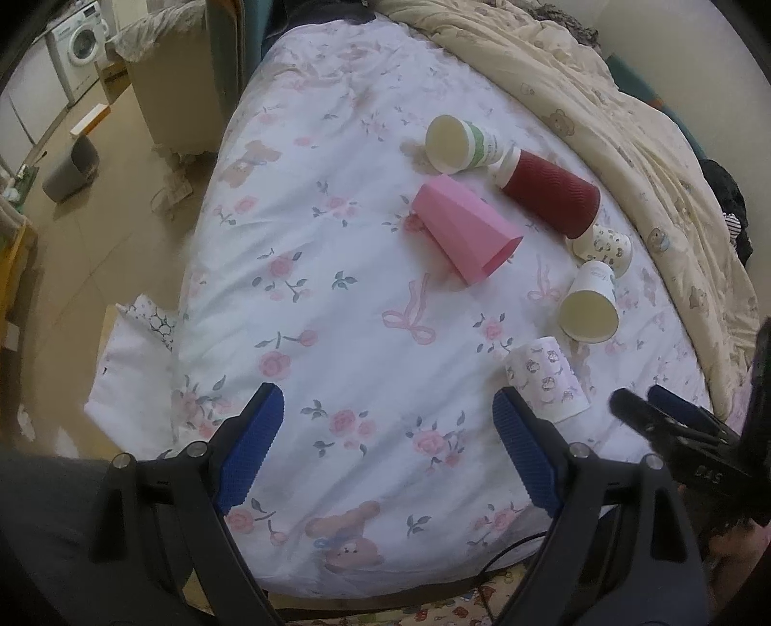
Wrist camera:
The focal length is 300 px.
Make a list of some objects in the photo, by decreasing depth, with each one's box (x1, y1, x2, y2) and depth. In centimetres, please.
- white paper cup: [572, 224, 632, 278], 30.2 cm
- dark red paper cup: [496, 146, 600, 239], 29.3 cm
- white paper cup: [425, 115, 504, 174], 29.3 cm
- white paper cup: [558, 260, 619, 343], 25.9 cm
- pink paper cup: [412, 175, 523, 285], 23.3 cm
- white paper cup: [505, 337, 590, 423], 20.8 cm

